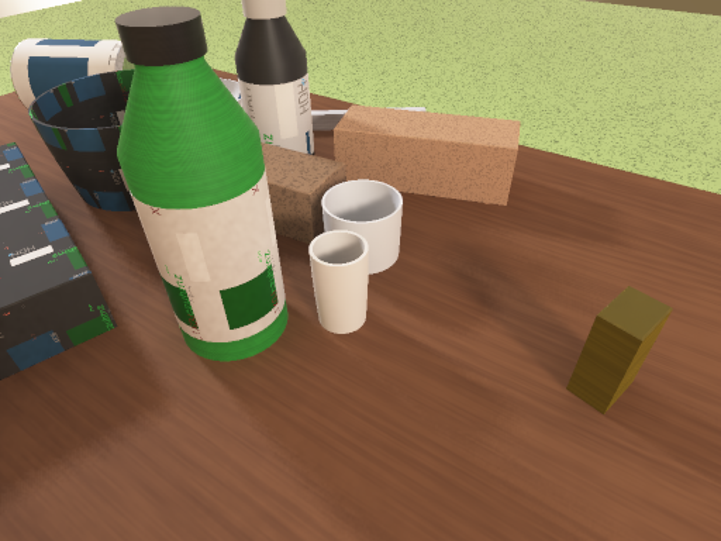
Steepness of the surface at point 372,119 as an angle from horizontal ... 0°
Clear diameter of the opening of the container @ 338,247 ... 3 cm
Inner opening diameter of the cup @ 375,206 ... 5 cm
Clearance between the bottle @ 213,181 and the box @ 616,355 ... 15 cm
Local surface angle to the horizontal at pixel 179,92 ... 62°
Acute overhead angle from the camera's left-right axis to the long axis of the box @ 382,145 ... 16°
